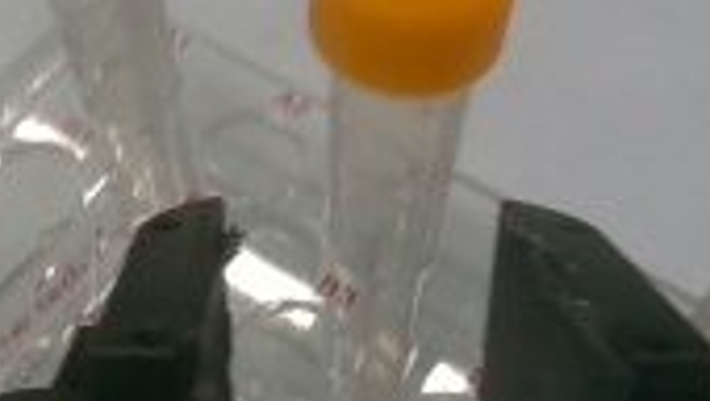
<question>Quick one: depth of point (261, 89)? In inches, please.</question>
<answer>5.8 inches.</answer>
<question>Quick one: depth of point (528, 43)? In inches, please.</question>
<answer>9.9 inches.</answer>
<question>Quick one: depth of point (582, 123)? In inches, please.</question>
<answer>9.3 inches.</answer>
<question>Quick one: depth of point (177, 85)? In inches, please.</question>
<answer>5.5 inches.</answer>
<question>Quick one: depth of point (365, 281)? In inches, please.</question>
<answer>5.1 inches.</answer>
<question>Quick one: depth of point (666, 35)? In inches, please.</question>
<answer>10.0 inches.</answer>
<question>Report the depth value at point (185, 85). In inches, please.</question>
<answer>5.7 inches.</answer>
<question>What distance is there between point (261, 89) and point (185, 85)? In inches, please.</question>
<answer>0.5 inches.</answer>
